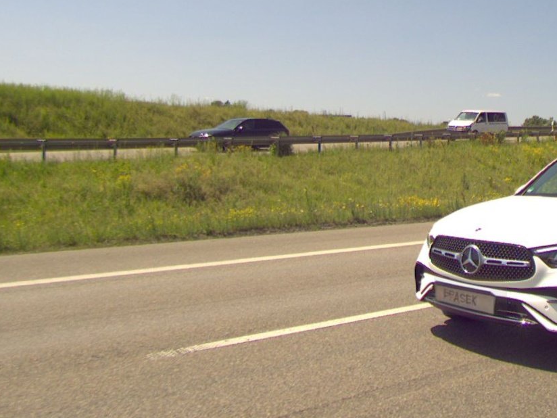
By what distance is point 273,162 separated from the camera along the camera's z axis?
2343 centimetres

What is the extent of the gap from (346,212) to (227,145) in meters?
7.93

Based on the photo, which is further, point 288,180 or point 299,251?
point 288,180

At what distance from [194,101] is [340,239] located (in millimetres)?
28633

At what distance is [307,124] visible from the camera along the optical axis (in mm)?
41433

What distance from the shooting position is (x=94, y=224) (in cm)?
1500

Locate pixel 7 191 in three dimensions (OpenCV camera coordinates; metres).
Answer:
(-6.28, -0.43, 17.15)

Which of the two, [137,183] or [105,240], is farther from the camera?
[137,183]

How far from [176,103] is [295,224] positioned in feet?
85.6

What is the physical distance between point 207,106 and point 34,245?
91.8ft

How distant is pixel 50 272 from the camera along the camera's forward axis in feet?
30.7

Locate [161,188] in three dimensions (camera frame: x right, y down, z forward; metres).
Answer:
(-3.01, -0.56, 18.44)

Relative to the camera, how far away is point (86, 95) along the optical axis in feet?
116

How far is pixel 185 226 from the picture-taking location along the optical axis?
13587 mm

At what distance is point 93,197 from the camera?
1767 centimetres

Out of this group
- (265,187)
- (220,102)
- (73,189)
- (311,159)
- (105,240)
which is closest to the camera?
(105,240)

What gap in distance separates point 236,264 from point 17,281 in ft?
8.77

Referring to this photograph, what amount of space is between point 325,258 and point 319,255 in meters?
0.25

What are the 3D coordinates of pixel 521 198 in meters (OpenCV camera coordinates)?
(2.32, -0.09, 6.16)

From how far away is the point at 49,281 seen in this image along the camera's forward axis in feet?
28.8

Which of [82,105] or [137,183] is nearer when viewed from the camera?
[137,183]

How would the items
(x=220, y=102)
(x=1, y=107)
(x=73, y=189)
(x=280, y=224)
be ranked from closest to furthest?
(x=280, y=224) → (x=73, y=189) → (x=1, y=107) → (x=220, y=102)

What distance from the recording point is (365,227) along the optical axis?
14.5 meters
